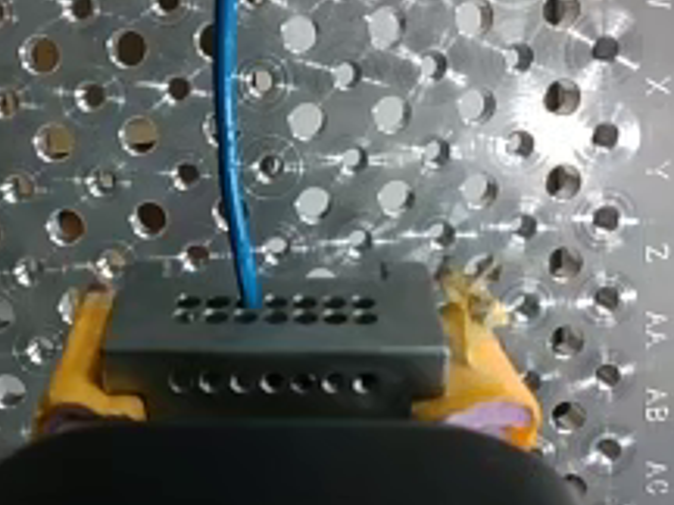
Range to point x=326, y=222? (in inches)
Depth: 9 inches.
Range to the connector at x=269, y=319? (in inches)
Depth: 5 inches.
Range to point x=441, y=129? (in inches)
Depth: 9 inches.
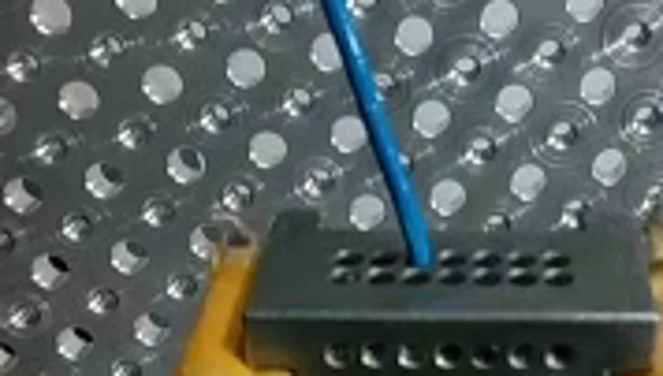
Range to point x=426, y=1? (in inches)
Depth: 10 inches.
Range to point x=284, y=202? (in inches)
Depth: 11 inches.
Range to point x=229, y=53? (in inches)
Depth: 10 inches.
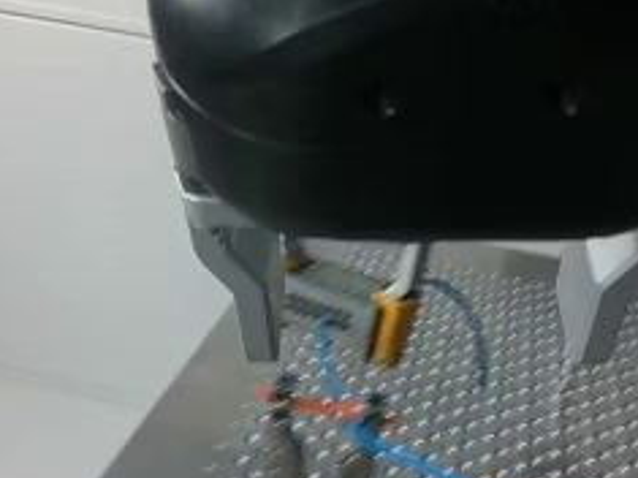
Range to point x=169, y=264? (in inches)
Depth: 55 inches.
Range to point x=582, y=378? (in inches)
Depth: 22 inches.
Range to point x=139, y=253? (in inches)
Depth: 56 inches.
